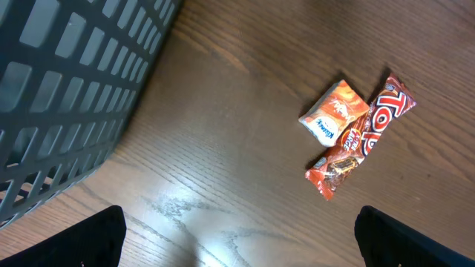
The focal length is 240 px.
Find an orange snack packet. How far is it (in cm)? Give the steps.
Location: (340, 107)
Endpoints: (314, 134), (355, 93)
Apparent size = sqrt((355 - 314)^2 + (134 - 93)^2) = 58 px
Physical size: about 7.2 cm
Depth = focal length * physical size / apparent size = 240 * 7.2 / 58 = 29.8 cm
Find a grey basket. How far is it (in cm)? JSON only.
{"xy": [79, 44], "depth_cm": 14.9}
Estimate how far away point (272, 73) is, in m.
0.330
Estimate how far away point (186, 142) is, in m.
0.335
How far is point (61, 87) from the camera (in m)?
0.151
